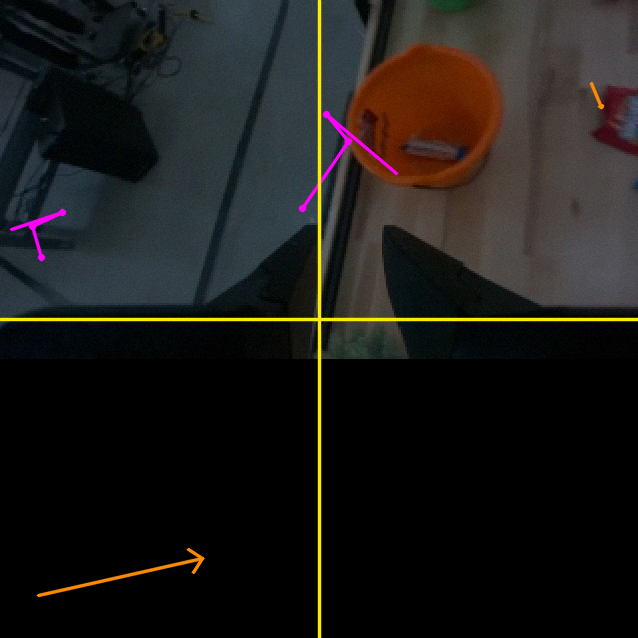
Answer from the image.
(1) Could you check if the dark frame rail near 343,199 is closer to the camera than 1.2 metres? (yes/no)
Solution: yes
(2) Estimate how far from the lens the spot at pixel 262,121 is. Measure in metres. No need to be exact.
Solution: 1.8 metres
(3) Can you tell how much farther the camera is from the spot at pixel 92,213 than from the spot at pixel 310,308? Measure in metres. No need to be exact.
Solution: 2.3 metres
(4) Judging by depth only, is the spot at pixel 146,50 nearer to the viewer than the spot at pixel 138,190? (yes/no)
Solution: no
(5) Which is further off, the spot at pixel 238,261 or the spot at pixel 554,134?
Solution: the spot at pixel 238,261
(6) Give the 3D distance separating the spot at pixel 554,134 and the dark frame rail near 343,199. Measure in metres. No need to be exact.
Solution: 0.3 metres
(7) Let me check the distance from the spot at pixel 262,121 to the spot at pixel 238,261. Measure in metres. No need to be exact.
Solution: 0.8 metres
